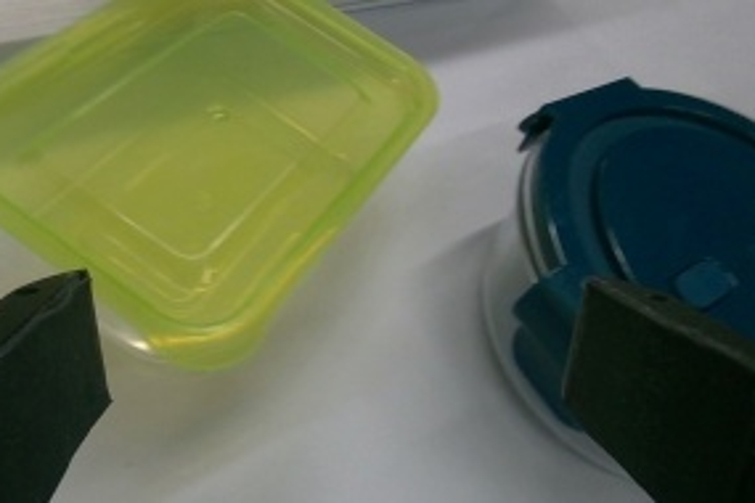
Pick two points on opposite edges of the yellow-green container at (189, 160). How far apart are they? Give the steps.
Physical size: about 10.7 cm
Opposite edges: (58, 35), (326, 243)
Size in pixels = sqrt((326 - 58)^2 + (243 - 35)^2) = 339 px
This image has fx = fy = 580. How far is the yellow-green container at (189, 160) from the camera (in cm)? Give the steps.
Depth = focal length * physical size / size in pixels = 580 * 10.7 / 339 = 18.3 cm
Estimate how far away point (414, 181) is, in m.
0.257
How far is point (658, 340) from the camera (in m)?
0.081
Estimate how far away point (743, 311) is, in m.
0.165
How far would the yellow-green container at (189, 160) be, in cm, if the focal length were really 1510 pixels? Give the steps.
Depth = focal length * physical size / size in pixels = 1510 * 10.7 / 339 = 47.7 cm
